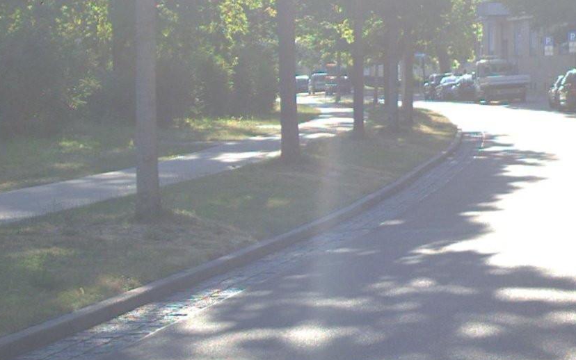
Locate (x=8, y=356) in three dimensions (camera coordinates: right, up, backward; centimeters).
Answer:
(-153, -95, -1313)

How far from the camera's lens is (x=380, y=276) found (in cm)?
1874

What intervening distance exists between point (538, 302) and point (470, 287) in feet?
4.80

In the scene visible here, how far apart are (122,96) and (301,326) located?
1539 inches

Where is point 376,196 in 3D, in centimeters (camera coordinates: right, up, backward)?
(109, -20, -2949)

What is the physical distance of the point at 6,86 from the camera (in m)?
43.2

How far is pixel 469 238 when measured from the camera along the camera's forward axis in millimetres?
22847

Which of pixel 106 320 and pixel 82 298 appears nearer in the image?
pixel 106 320

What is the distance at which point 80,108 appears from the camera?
1818 inches

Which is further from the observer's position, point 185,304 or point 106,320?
point 185,304

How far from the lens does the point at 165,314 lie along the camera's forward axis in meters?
16.4

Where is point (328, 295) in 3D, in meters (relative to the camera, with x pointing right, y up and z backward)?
(0.29, -0.82, -17.09)

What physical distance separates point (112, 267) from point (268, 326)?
4096 millimetres

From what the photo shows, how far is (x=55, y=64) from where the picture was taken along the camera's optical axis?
151 feet

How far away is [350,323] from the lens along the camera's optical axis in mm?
14872

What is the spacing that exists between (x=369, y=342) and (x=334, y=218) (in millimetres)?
12104

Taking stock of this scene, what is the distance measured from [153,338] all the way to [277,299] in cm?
254

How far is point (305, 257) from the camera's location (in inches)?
851

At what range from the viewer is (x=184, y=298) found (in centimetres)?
1757

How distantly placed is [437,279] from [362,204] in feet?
33.5
